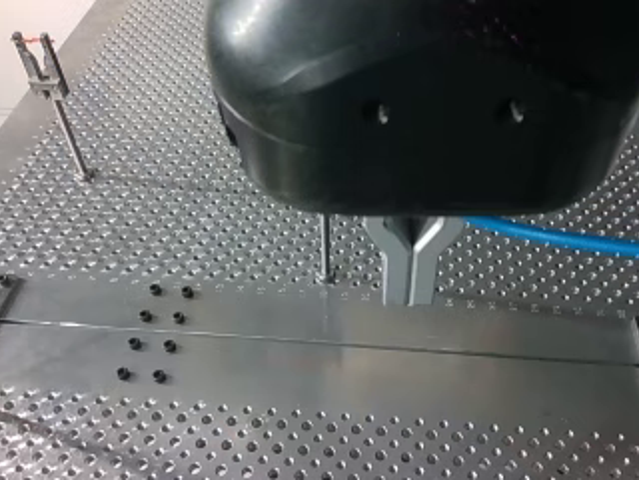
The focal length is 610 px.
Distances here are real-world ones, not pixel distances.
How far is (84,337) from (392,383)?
0.274 meters

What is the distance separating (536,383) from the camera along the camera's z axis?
1.653 feet

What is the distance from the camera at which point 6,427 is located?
1.621ft

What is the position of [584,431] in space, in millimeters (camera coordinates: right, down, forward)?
(213, 154, 473)

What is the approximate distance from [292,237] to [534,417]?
29.1cm

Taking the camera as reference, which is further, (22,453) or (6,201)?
(6,201)

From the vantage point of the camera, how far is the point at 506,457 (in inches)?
18.11

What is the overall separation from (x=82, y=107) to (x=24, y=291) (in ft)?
0.971

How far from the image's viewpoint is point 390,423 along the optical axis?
0.484 meters

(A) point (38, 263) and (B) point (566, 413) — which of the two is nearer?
(B) point (566, 413)

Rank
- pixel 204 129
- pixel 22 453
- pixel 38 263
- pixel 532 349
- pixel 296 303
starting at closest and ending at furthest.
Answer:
1. pixel 22 453
2. pixel 532 349
3. pixel 296 303
4. pixel 38 263
5. pixel 204 129

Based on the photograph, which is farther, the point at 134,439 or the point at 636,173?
the point at 636,173

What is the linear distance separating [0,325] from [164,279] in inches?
5.68

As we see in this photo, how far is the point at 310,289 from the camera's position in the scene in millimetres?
583

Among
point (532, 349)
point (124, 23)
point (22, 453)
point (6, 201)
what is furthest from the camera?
point (124, 23)

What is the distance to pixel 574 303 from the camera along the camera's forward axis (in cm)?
56.1

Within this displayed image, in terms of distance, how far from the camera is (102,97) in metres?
0.809

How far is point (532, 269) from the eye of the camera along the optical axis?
1.939 feet

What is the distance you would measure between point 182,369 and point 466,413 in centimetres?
24.2

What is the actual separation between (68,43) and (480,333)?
0.718m

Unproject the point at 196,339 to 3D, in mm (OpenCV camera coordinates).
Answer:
(-109, 88, 545)

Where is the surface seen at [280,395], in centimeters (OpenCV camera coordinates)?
(-3.2, 12.9, 50.6)

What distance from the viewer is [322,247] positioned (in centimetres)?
57.0
